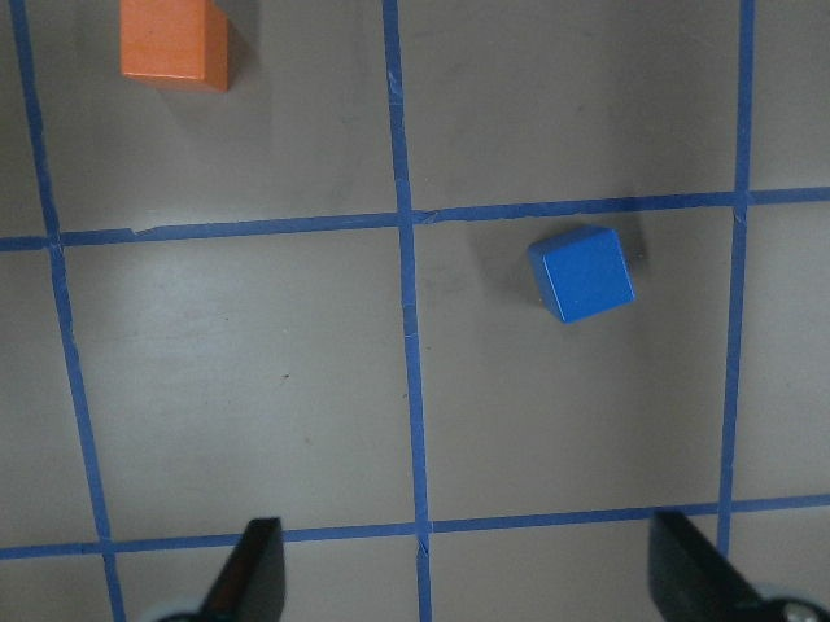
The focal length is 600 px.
Depth to the blue block located at (580, 271), please.
379 mm, roughly.

How far to the side of the end effector does the blue block located at (580, 271) lie?
Probably 89 mm to the right.

